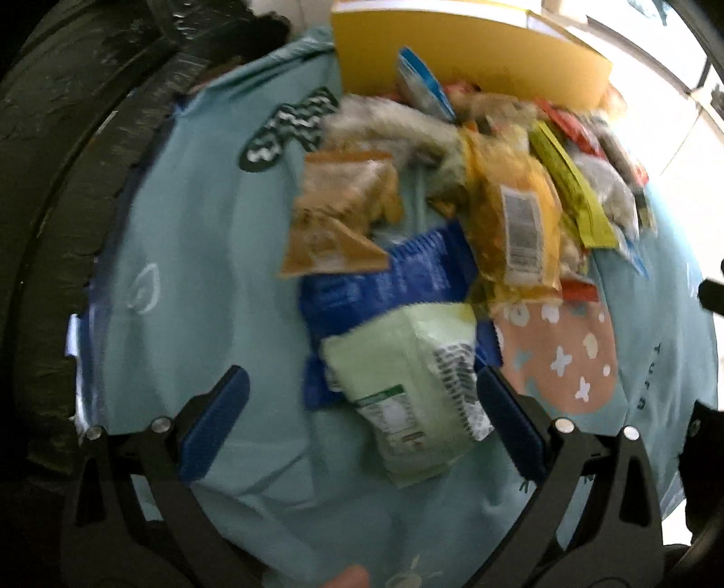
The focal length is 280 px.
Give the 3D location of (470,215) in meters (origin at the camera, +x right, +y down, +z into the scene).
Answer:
(0.065, -0.043, 0.153)

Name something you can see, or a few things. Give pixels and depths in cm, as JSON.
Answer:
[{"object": "pale green packet", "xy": [407, 385], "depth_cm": 11.8}, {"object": "blue packet", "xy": [384, 281], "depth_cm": 14.7}]

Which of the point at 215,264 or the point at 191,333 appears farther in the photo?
the point at 215,264

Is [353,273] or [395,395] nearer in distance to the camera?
[395,395]

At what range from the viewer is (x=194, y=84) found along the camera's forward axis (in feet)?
0.94

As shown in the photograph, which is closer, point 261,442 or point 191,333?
point 261,442

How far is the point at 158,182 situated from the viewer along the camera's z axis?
0.774ft

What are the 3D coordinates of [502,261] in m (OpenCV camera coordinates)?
(0.068, -0.013, 0.122)

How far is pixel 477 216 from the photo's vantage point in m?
0.14

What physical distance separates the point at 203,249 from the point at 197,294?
0.04m

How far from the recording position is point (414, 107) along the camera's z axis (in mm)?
206

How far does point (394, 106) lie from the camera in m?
0.18

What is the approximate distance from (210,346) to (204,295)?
43 mm

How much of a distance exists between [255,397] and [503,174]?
0.649 ft

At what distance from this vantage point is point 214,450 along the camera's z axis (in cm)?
7.1

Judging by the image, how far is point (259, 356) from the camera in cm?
16.6

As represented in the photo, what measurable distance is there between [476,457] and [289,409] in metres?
0.12

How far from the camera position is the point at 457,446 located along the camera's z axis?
0.11 metres
